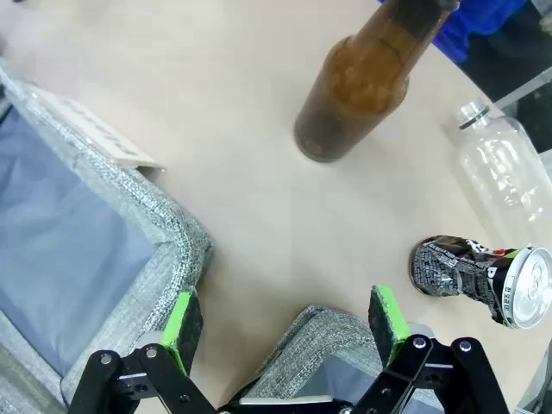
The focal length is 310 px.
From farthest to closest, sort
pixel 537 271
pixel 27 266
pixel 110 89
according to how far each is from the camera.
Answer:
pixel 110 89, pixel 27 266, pixel 537 271

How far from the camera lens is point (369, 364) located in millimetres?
245

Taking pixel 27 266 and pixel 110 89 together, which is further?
pixel 110 89

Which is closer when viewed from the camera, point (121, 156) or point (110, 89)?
point (121, 156)

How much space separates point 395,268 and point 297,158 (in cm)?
13.4

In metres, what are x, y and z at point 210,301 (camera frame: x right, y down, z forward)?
(-0.054, 0.071, 0.245)

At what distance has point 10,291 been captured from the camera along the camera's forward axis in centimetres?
20.9

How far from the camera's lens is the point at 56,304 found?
0.216 metres

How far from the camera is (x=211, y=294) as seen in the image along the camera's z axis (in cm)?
24.6

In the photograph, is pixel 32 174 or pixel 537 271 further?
pixel 32 174

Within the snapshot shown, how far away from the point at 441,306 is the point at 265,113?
0.251 meters

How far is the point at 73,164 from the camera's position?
222mm

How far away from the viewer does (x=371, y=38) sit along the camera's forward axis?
0.460ft

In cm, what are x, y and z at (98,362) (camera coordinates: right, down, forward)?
(-6.3, 5.2, 8.9)

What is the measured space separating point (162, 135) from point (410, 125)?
0.241 meters

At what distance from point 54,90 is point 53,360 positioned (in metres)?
0.262

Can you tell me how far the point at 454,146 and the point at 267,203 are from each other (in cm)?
21.5

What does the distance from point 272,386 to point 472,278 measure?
0.572ft

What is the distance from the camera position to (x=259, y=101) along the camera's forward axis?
0.896ft

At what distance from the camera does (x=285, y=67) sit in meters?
0.282

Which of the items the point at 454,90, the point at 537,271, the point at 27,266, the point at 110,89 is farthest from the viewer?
the point at 454,90

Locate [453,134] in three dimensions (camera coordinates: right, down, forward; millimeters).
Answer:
(194, -87, 300)

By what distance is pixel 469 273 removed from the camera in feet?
0.638
